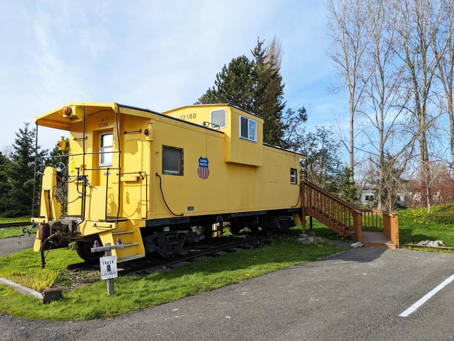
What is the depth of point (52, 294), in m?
4.910
